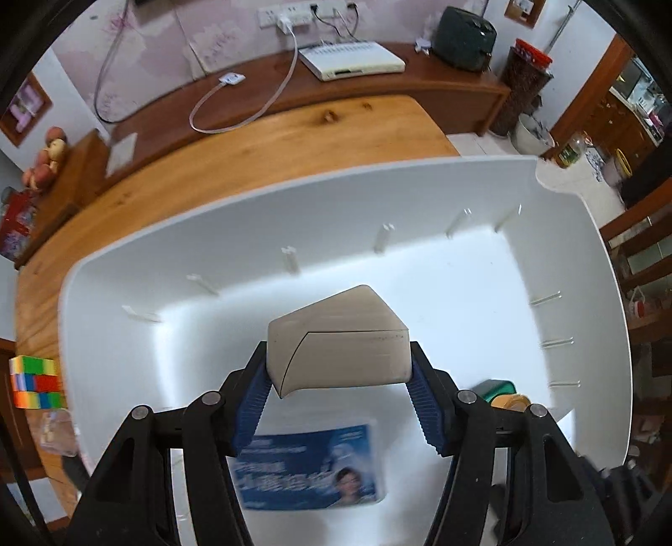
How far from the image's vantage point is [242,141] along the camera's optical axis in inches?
8.22

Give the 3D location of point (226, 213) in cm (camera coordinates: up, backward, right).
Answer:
(2.8, -9.7, -4.5)

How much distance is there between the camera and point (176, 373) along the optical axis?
14.9 centimetres

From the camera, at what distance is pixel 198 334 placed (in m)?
0.158

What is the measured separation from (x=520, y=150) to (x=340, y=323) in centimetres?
160.4

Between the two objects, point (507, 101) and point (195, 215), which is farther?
point (507, 101)

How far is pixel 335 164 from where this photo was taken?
0.202 meters

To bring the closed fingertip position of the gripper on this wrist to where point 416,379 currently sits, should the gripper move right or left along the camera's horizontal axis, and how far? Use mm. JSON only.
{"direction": "right", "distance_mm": 30}

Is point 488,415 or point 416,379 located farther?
point 416,379

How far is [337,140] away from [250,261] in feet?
0.471

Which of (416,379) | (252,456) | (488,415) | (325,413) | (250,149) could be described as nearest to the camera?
(488,415)

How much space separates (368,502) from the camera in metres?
0.104

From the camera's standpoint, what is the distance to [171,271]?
121 millimetres

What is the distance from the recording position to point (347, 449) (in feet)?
0.372

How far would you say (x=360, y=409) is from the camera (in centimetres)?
15.0

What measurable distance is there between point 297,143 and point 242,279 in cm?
13.4

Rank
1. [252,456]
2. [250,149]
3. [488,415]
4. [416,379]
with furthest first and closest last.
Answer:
[250,149], [252,456], [416,379], [488,415]

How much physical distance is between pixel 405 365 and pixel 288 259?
0.303 feet

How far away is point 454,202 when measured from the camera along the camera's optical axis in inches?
5.52

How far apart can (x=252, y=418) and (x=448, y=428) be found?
63 mm

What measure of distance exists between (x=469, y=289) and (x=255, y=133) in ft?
0.769

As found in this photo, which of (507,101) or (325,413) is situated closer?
(325,413)

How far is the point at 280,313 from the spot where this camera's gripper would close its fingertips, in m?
0.052

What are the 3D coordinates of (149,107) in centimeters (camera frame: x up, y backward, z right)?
(69.1, -64.2, -74.5)

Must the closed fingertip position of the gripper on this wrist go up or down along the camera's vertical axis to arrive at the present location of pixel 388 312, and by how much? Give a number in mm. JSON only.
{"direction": "up", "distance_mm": 22}

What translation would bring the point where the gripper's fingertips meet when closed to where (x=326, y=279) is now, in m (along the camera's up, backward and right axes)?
(0.036, -0.041, -0.007)

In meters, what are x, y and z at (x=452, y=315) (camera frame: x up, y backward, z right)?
(-0.024, -0.168, 0.082)
